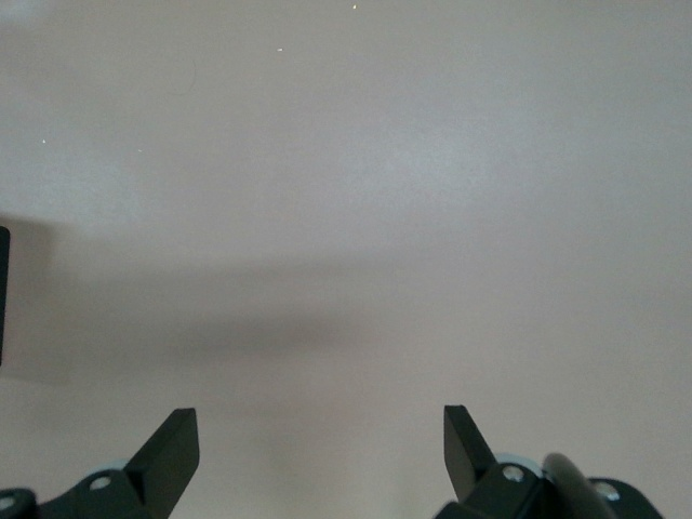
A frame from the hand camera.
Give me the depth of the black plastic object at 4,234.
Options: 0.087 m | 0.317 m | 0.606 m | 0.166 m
0.606 m
